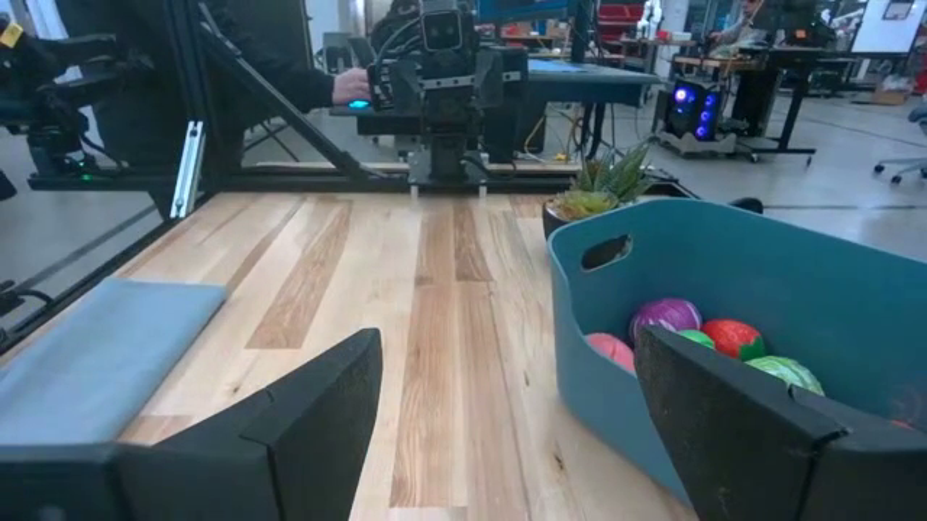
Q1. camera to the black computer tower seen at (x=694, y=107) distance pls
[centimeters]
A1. 446.0

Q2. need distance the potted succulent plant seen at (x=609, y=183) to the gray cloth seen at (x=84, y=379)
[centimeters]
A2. 49.9

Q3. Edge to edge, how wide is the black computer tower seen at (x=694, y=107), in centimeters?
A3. 50.3

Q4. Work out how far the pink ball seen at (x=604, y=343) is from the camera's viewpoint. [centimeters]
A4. 32.3

